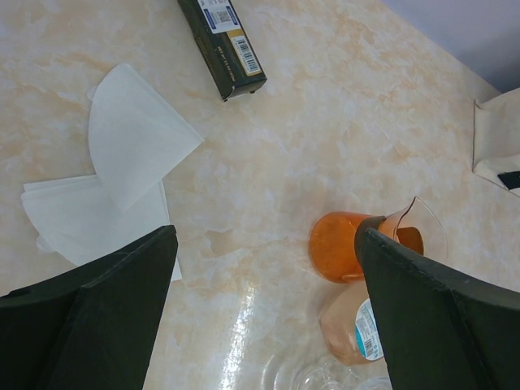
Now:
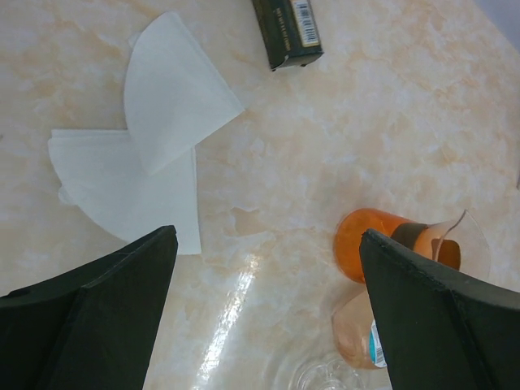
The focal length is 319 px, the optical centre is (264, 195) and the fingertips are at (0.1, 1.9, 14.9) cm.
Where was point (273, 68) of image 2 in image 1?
[224, 99]
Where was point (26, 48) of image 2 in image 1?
out of view
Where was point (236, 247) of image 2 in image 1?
[215, 267]
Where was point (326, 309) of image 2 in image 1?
[312, 314]
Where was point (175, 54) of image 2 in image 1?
[131, 100]
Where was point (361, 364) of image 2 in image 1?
[352, 361]
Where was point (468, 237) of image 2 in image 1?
[433, 224]
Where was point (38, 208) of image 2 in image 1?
[18, 260]
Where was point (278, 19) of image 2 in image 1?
[220, 55]
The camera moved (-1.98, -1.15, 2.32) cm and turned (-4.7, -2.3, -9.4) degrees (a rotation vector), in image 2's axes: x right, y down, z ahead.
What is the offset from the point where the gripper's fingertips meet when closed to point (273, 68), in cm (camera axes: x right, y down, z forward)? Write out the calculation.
In image 1: (224, 99)
Lens distortion: small
Corrected for the turn = (224, 99) rotated by (4.7, 2.3, 9.4) degrees = (255, 66)
Shift in x = 255 - 273 = -18 px
Pixels from centre = 255 - 264 = -9 px
Depth = (focal length * move right - pixels from centre * move ahead) / shift = (319 * (-1.98) - (-9) * 2.32) / (-18) = (-631.62 - (-20.88)) / (-18) = -610.74 / (-18) = 33.9 cm
Right of the camera = (x - centre x) * depth / focal length = (273 - 264) * 33.9 / 319 = 1.0 cm
Down from the camera = (y - centre y) * depth / focal length = (68 - 195) * 33.9 / 319 = -13.5 cm
Offset = (right, down, depth) - fingertips = (1.0, -13.5, 33.9) - (0.1, 1.9, 14.9) = (0.9, -15.4, 19.0) cm
Between the fingers? no
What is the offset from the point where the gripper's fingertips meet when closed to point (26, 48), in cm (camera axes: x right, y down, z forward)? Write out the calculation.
In image 1: out of view, so can't triangulate
Depth by eye ~ 25.3 cm
Right of the camera ~ -19.1 cm
Down from the camera ~ -11.9 cm
Offset = (right, down, depth) - fingertips = (-19.1, -11.9, 25.3) - (0.1, 1.9, 14.9) = (-19.2, -13.8, 10.4) cm
Between the fingers? no
